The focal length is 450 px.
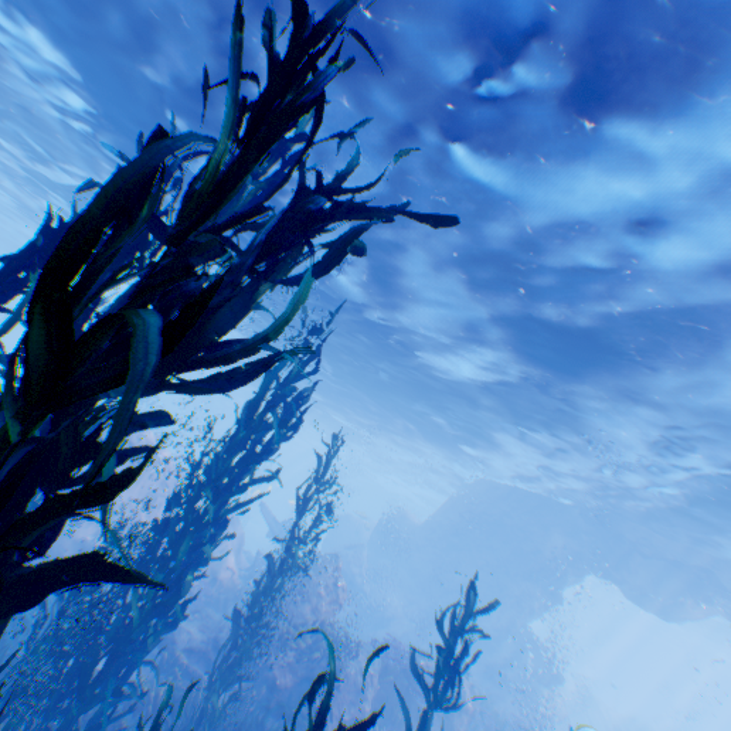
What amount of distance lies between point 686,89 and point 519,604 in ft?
91.8

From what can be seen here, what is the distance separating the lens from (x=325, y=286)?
652 inches

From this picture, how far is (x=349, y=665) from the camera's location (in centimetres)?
1389

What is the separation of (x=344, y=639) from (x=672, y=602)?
22244 mm

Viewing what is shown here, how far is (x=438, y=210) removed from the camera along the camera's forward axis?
33.1 feet

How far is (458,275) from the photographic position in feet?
39.3

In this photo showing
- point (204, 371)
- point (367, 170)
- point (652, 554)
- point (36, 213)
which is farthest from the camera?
point (204, 371)

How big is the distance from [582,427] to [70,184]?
2351 centimetres

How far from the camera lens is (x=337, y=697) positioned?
13481 millimetres

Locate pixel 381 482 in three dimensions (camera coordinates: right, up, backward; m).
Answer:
(2.54, -17.78, -70.00)

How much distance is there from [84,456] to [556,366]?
13567 millimetres

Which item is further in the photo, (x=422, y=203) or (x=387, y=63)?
(x=422, y=203)

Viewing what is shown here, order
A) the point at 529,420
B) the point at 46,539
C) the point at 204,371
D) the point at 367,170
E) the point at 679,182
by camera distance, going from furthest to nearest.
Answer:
the point at 204,371 > the point at 529,420 > the point at 367,170 > the point at 679,182 > the point at 46,539

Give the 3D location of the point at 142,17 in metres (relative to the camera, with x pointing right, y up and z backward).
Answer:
(-4.58, 7.16, -9.11)

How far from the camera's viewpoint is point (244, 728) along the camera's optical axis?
11.0 meters

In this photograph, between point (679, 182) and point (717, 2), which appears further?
point (679, 182)

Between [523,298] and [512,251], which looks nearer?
[512,251]

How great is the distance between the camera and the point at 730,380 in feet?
34.7

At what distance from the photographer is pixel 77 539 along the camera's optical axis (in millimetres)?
15262

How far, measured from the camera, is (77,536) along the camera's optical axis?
15362mm

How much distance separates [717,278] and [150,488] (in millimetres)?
19352

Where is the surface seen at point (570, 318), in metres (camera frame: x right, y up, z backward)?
(5.13, 1.21, -11.32)

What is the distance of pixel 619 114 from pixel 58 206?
26.1m
